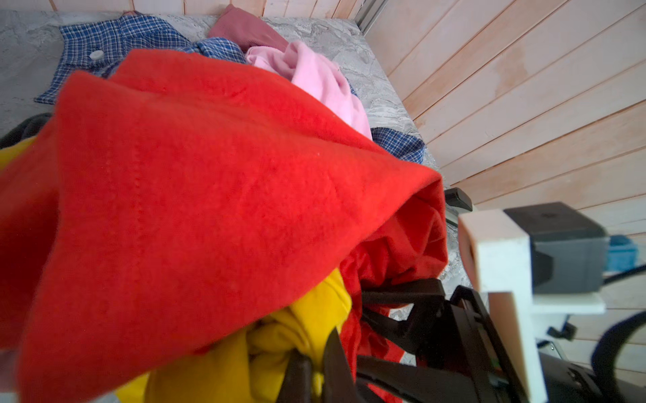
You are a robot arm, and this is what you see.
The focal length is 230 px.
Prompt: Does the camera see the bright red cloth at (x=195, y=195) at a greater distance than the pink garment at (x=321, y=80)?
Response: No.

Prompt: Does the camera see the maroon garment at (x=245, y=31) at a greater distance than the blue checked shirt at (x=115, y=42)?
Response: Yes.

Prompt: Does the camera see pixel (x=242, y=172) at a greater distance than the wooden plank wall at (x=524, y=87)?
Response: No.

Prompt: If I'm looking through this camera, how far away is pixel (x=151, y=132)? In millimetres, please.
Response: 74

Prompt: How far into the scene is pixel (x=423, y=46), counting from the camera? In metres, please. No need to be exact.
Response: 0.49

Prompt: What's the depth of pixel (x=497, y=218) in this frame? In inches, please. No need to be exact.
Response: 4

